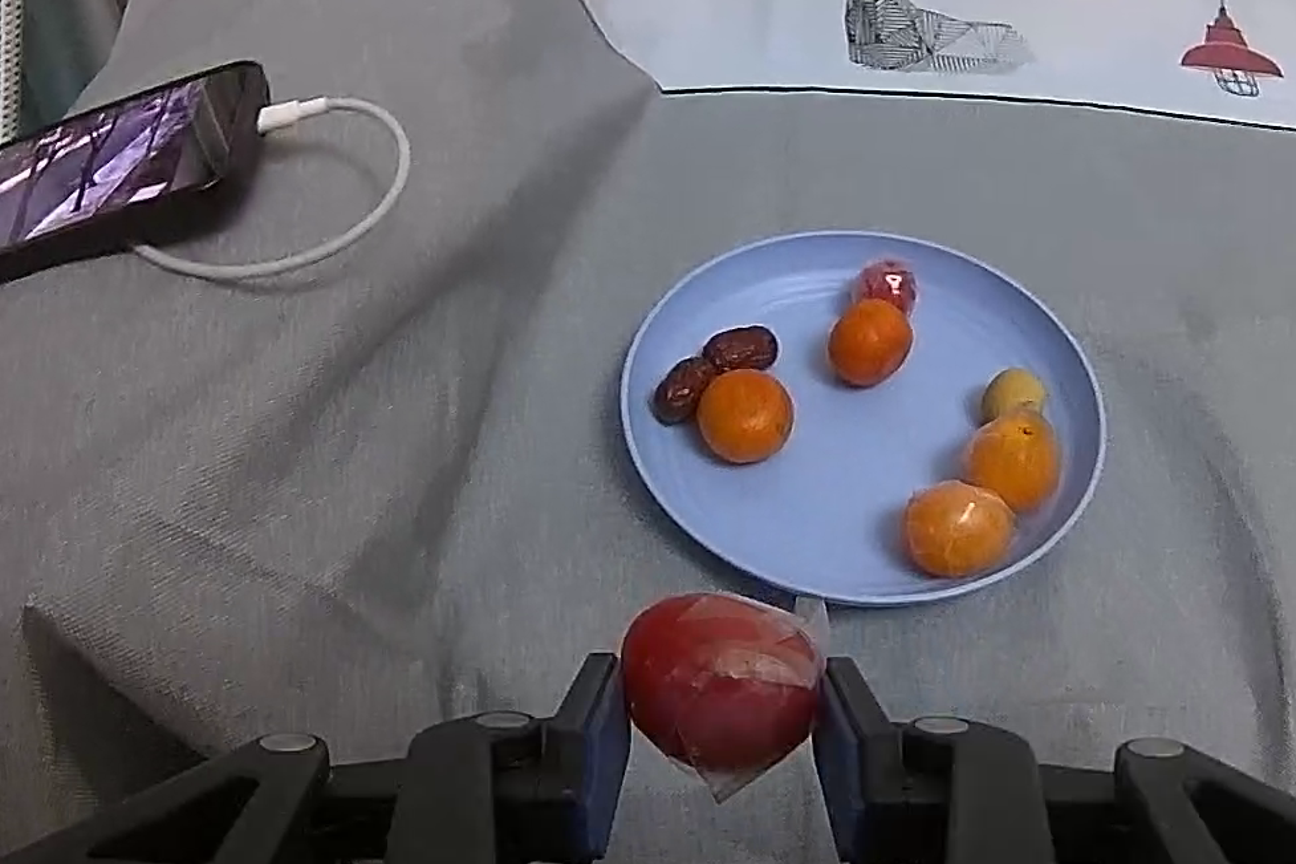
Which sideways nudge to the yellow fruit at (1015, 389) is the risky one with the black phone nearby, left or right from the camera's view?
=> left
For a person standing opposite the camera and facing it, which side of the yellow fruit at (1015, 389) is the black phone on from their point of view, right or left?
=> right
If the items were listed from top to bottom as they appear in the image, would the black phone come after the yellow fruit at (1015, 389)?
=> no
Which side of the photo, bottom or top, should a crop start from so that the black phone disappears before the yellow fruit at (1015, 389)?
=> top
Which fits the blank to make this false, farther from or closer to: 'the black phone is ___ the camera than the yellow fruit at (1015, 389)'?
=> farther from
